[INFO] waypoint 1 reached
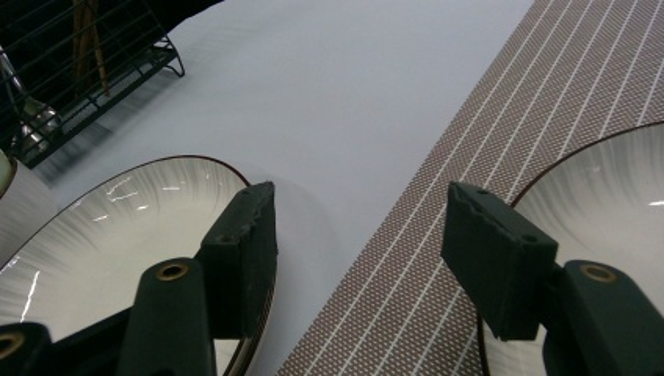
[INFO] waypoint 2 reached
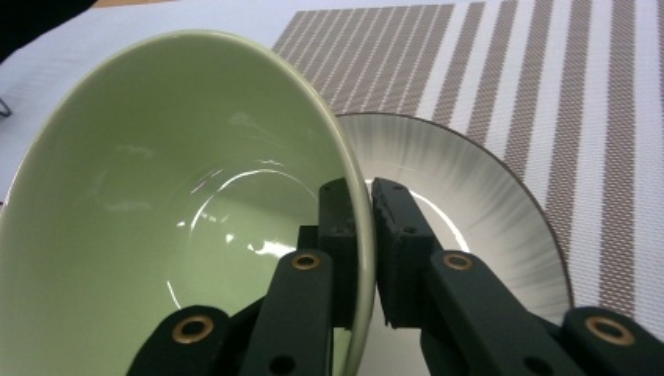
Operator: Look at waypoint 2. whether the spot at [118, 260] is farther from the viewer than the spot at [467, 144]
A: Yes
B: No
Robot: B: No
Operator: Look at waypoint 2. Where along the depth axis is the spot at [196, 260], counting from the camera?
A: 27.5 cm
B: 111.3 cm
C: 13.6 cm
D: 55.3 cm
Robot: C: 13.6 cm
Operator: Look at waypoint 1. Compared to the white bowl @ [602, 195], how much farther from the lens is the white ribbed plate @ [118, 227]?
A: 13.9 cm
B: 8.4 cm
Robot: B: 8.4 cm
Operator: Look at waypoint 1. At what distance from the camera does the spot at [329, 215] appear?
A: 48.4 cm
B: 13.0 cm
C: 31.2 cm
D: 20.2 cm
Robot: D: 20.2 cm
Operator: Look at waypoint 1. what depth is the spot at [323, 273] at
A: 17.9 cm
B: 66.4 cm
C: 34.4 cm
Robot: A: 17.9 cm
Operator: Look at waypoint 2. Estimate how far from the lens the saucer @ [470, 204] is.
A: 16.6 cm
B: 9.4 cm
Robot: A: 16.6 cm
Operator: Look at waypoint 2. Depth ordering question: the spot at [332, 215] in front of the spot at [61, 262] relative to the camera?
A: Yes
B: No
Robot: A: Yes
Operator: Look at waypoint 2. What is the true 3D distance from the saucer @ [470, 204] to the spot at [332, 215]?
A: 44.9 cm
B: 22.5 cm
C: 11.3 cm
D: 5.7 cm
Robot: C: 11.3 cm
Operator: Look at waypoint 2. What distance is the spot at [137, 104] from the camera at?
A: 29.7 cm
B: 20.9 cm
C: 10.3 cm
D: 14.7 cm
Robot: C: 10.3 cm
